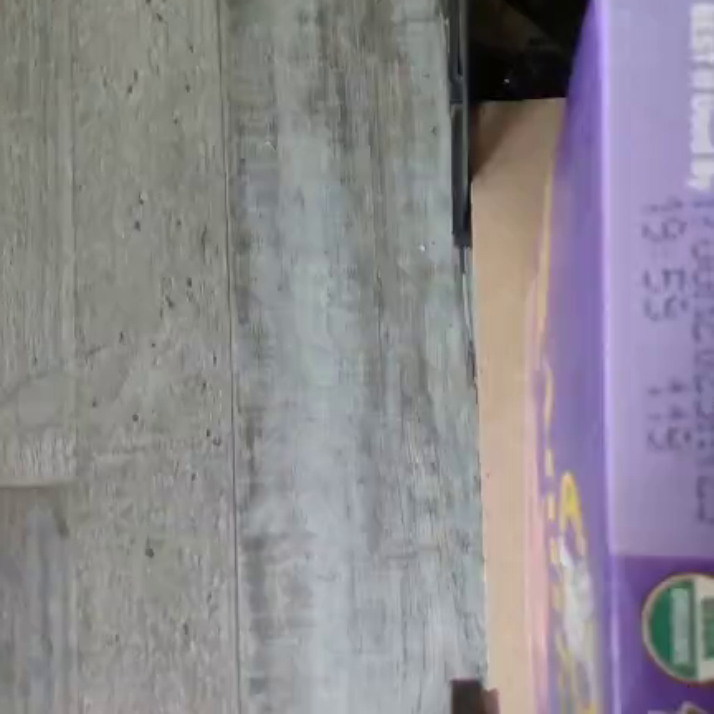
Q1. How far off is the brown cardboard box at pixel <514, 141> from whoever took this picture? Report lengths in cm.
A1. around 30.0 cm

